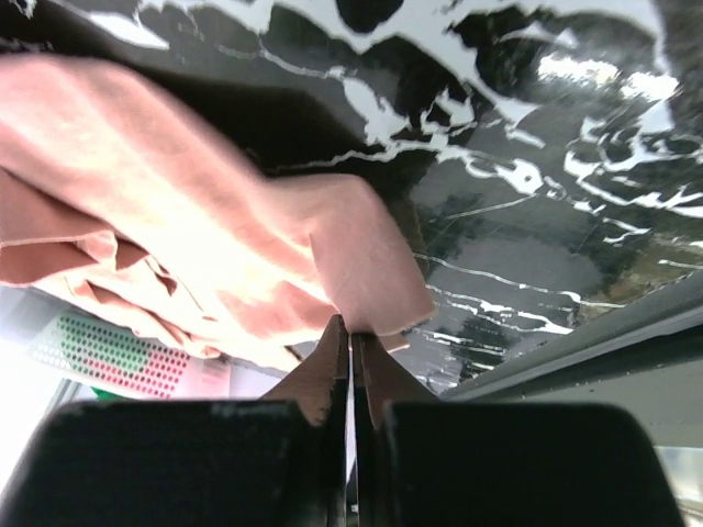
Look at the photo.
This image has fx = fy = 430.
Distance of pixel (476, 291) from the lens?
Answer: 6.5 inches
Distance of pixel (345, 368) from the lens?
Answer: 3.9 inches
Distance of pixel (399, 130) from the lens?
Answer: 3.6 inches
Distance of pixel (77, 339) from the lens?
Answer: 28.7 inches
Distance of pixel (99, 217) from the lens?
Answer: 6.3 inches
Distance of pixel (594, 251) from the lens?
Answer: 4.5 inches
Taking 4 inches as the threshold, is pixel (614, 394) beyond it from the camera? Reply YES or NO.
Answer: YES
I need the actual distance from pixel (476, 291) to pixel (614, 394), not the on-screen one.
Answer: 5.5 inches
